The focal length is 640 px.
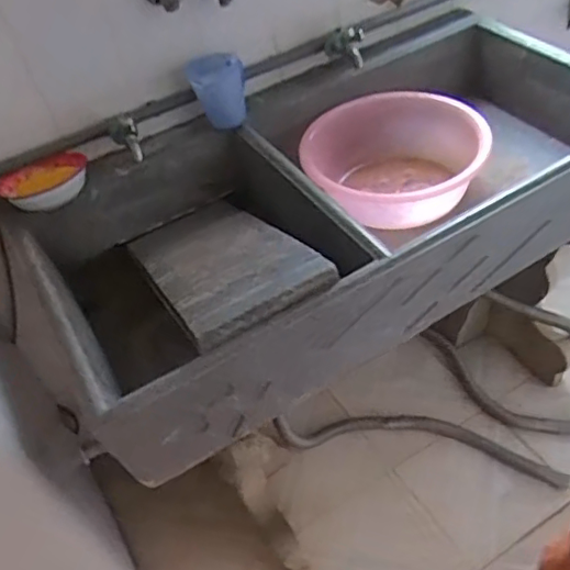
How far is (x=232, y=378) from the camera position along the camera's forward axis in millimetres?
886

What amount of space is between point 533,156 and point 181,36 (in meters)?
0.780

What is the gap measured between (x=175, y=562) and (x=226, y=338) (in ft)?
2.529

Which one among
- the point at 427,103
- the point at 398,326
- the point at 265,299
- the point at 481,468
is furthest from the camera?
the point at 481,468

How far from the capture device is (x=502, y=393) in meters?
1.596

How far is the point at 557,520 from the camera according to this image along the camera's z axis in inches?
53.09

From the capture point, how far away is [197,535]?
57.00 inches

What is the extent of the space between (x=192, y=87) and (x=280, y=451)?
0.846 meters

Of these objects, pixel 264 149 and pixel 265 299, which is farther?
pixel 264 149

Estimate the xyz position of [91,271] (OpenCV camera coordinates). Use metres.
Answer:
(-0.367, -0.023, 1.260)

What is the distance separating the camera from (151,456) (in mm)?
906

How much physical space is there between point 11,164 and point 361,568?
1066mm

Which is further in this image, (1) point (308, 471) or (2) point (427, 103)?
(1) point (308, 471)

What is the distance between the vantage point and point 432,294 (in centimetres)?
100.5

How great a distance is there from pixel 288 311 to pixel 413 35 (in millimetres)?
837

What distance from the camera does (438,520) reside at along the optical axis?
4.647 ft

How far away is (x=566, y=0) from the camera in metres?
1.736

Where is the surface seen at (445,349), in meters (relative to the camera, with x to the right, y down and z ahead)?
(0.438, 0.177, 1.695)

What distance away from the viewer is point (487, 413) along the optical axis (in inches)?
61.45

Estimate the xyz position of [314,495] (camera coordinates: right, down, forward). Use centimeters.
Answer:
(7.0, 49.6, 147.1)

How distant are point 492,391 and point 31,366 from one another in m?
1.103

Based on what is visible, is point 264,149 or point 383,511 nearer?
point 264,149

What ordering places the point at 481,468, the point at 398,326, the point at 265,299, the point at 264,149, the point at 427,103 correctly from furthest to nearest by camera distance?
the point at 481,468 > the point at 427,103 > the point at 264,149 > the point at 398,326 > the point at 265,299
